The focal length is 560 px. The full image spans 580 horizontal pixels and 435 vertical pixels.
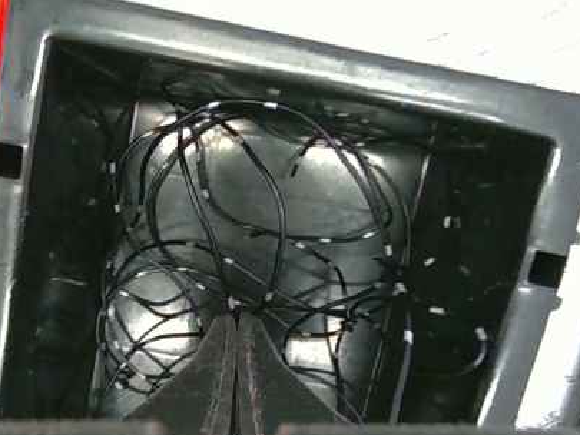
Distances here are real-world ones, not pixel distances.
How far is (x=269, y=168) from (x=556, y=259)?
97 mm

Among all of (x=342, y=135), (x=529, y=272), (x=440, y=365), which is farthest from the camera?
(x=342, y=135)

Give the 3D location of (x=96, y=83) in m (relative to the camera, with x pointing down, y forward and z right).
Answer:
(-0.031, 0.130, -0.045)

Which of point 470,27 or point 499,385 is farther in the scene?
point 470,27

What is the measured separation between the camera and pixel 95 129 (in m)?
0.148

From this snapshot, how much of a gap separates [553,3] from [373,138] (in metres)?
0.073

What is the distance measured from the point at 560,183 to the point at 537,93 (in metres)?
0.018

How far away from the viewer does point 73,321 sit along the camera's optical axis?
15.6 cm

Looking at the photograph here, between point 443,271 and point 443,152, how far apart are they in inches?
1.47

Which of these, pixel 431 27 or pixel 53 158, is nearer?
pixel 53 158

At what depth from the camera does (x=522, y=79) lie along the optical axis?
0.630 feet

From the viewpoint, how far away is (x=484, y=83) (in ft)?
0.373

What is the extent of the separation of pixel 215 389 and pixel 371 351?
11.5 centimetres

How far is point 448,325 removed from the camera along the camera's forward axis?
0.479 ft

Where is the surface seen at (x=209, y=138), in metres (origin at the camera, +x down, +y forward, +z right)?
(-0.026, 0.187, -0.027)

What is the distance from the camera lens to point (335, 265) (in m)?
0.193

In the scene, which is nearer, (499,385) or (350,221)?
(499,385)

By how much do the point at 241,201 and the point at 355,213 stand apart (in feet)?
0.127

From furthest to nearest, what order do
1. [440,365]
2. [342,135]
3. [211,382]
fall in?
[342,135], [440,365], [211,382]

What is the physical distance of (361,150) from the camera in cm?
18.9

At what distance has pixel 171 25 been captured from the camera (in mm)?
109

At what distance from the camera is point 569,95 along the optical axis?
11.5cm

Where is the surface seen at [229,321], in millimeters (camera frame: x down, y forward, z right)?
(26, 138, -15)
